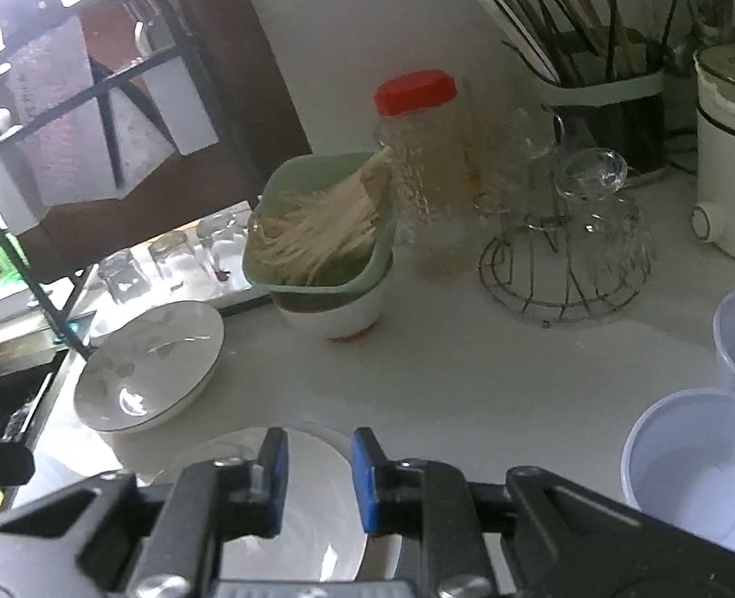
Estimate the distance between the camera and the spot at x=573, y=349.
=> 380 mm
Estimate the distance between the camera and the spot at x=657, y=280.
=> 410 mm
Estimate the distance between the camera and the spot at x=75, y=18.
=> 349 mm
Estimate the distance between the camera and the spot at x=401, y=318.
=> 466 mm
Estimate the distance between the camera and the spot at x=647, y=132.
=> 500 mm
Estimate the distance between the camera and the spot at x=106, y=366.
=> 493 mm
